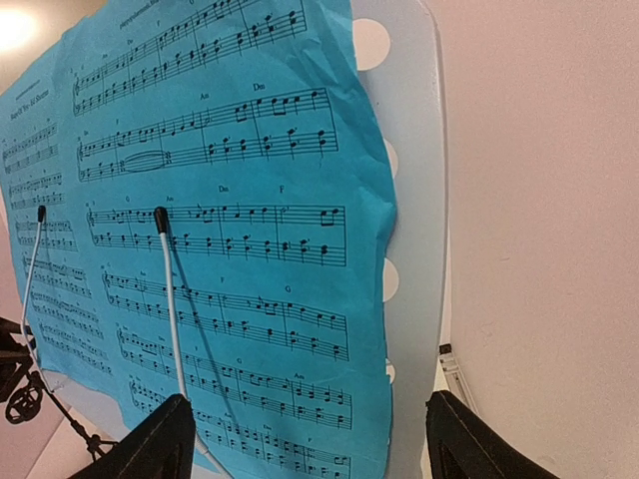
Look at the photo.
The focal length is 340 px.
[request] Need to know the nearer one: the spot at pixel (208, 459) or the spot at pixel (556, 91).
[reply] spot at pixel (208, 459)
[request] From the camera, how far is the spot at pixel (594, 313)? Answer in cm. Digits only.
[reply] 25.6
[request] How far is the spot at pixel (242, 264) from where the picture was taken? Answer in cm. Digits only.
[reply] 13.7
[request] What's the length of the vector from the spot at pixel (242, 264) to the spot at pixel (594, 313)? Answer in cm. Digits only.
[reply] 33.7
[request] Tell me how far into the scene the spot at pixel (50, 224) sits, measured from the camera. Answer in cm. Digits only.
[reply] 20.3
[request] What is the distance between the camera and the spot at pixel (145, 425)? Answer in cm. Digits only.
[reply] 7.2
